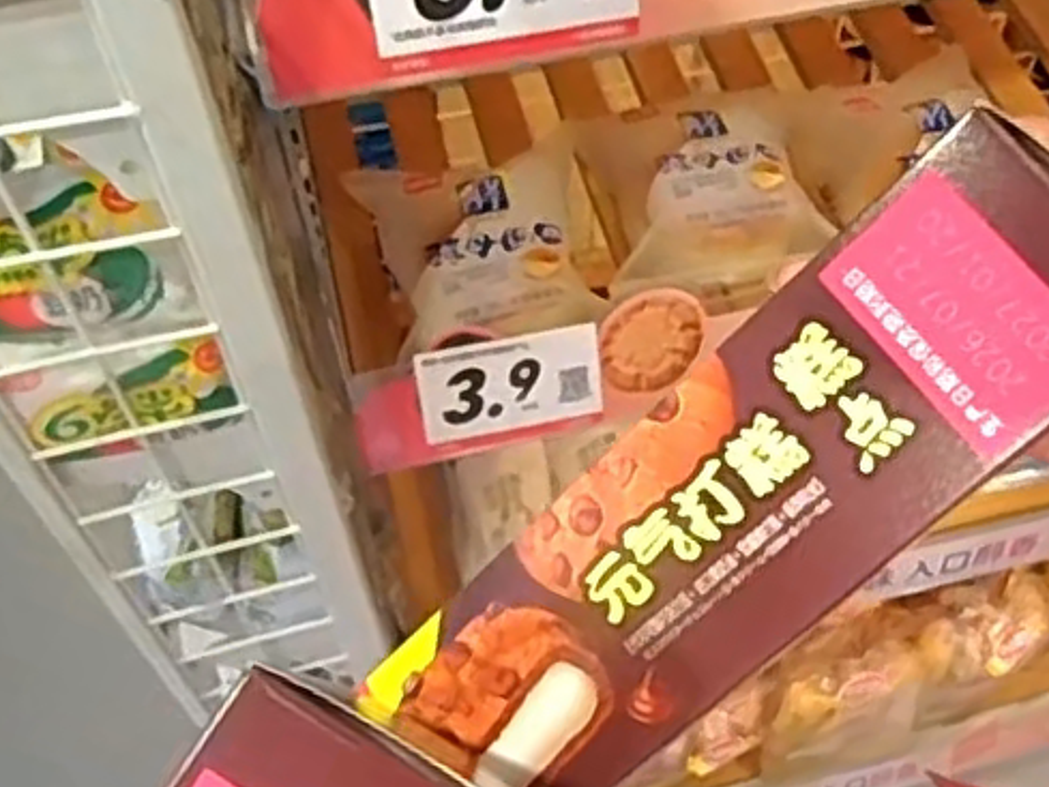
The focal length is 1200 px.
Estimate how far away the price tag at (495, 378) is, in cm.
62.1
